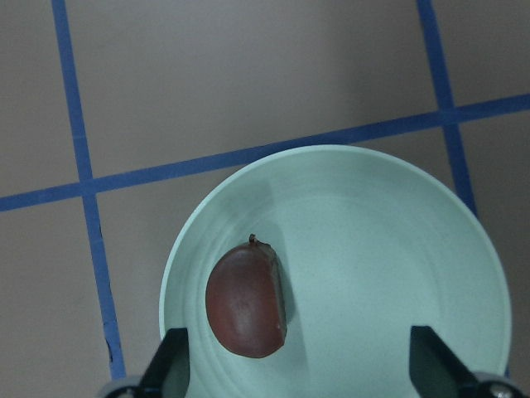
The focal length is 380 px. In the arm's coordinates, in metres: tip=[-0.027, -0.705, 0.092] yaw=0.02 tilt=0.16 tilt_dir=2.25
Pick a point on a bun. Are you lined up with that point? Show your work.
Bun: pixel (246, 299)
Where the gripper would land: (300, 294)
Offset right in the picture ≈ -0.029 m
Offset up in the picture ≈ 0.006 m
Picture right, in the arm's axes = (cos(yaw), sin(yaw)) = (cos(0.02), sin(0.02)) = (1.000, 0.020)
Picture up, in the arm's axes = (-sin(yaw), cos(yaw)) = (-0.020, 1.000)
Move = offset right × picture right + offset up × picture up = -0.029 × (1.000, 0.020) + 0.006 × (-0.020, 1.000) = (-0.029, 0.005) m
Target = tip + move = (-0.027, -0.705) + (-0.029, 0.005) = (-0.056, -0.700) m
Length of the move = √((-0.029)² + 0.005²) = 0.029 m
Lined up (within 0.02 m)? 0.029 ≥ 0.02, so no
